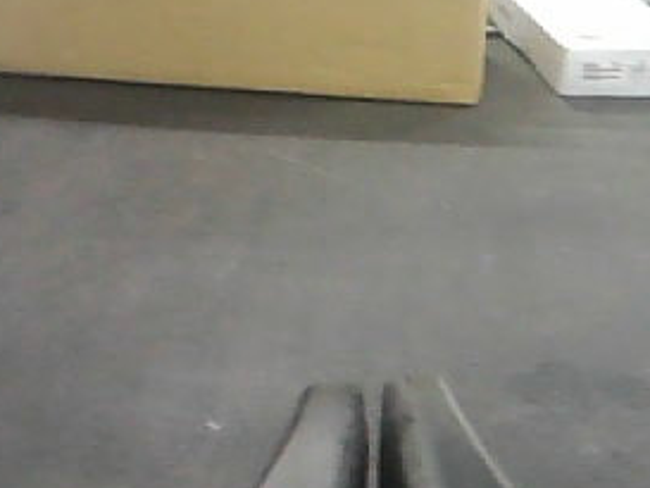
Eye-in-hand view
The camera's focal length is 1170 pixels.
Q1. Depth reading at the surface at [477, 139]?
A1. 91.2cm

Q2. So how far away from us is the surface at [170, 413] in this picture?
A2. 51.5cm

Q3. depth of the surface at [546, 70]
A3. 109.9cm

Q4. From the camera's point of view, which is nearer: the surface at [472, 241] or the surface at [463, 377]?
A4. the surface at [463, 377]

